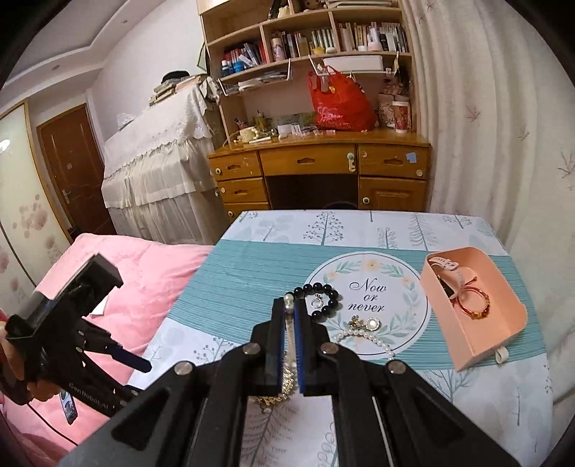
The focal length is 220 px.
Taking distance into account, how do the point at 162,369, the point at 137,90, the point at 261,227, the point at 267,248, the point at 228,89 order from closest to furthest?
the point at 162,369
the point at 267,248
the point at 261,227
the point at 228,89
the point at 137,90

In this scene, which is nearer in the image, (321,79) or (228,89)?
(321,79)

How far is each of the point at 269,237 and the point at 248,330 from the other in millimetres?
229

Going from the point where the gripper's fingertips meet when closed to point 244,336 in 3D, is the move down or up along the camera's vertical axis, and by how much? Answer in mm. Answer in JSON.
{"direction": "down", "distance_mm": 92}

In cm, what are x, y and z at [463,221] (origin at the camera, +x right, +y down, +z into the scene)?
(41.7, -6.2, 40.1)

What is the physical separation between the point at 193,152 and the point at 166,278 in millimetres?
912

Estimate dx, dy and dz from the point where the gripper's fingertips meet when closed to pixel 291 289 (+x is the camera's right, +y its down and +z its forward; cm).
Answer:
(0.3, 3.2, 22.4)

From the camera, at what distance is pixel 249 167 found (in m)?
1.13

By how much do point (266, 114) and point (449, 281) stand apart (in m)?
1.56

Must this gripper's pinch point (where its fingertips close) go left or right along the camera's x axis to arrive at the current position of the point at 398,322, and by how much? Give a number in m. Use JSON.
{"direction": "right", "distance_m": 0.150}

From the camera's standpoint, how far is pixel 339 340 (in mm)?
265

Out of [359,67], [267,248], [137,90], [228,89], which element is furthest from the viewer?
[137,90]

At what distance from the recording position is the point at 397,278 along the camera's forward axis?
32.6 centimetres

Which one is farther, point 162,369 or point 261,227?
point 261,227

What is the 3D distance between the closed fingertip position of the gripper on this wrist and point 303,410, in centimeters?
16.5

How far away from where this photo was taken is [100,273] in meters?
0.12

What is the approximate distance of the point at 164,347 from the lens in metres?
0.29

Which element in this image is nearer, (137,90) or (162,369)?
(162,369)

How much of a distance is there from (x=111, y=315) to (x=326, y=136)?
117.1cm

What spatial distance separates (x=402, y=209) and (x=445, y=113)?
0.54 meters

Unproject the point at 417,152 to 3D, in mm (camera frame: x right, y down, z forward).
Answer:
(569, -418, 788)

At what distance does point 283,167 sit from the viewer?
3.516 feet

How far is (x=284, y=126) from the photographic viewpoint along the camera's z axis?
3.805 feet

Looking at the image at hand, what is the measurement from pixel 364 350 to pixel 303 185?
1.34 metres

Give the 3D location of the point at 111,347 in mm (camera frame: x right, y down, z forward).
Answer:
(-202, 114, 169)

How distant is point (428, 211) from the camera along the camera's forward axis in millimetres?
885

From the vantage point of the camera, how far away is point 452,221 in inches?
16.03
